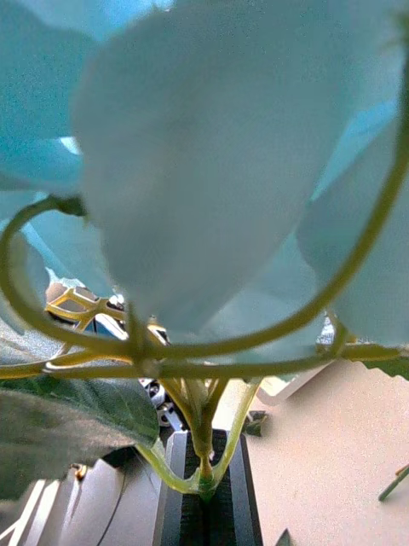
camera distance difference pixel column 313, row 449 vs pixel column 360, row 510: 0.107 m
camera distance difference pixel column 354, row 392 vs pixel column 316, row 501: 0.086 m
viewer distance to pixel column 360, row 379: 0.547 m
